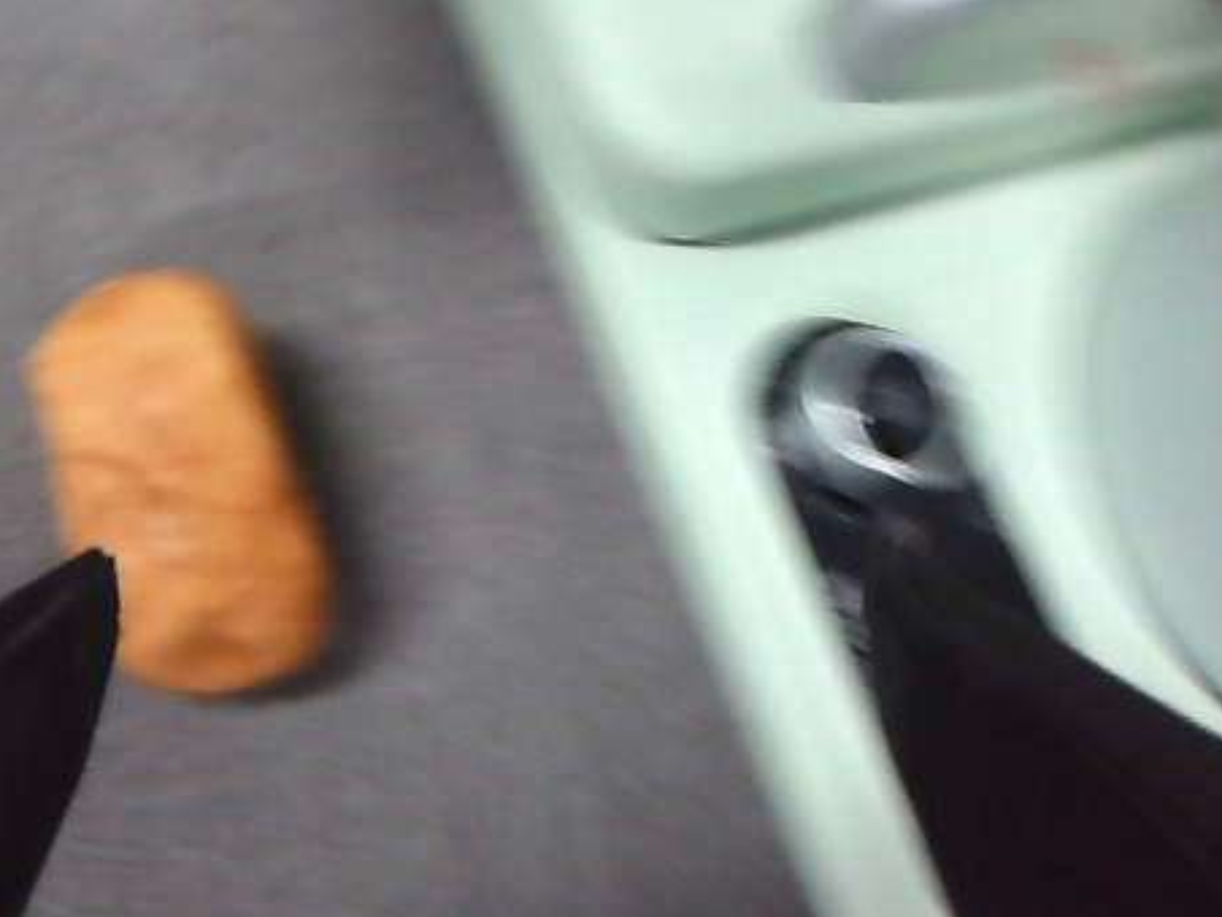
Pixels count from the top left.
The potato is roughly 5.1 cm across.
Measured along its longest side, the potato is about 9.7 cm.
In camera coordinates, the potato has a depth of 26.2 cm.
